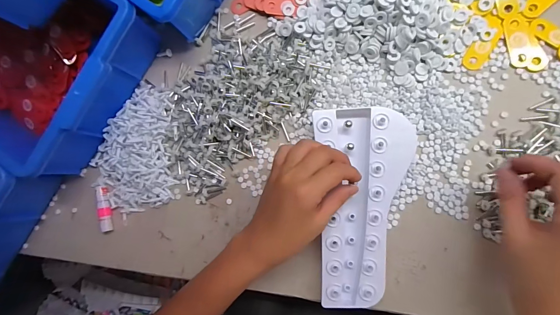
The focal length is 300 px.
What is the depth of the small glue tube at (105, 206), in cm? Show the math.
Edges: (102, 185), (106, 232)
Real size ~ 6.8 cm
Apparent size = sqrt((106 - 102)**2 + (232 - 185)**2) = 47 px
Distance from the camera = focal length * real size / apparent size = 300 * 6.8 / 47 = 43.4 cm
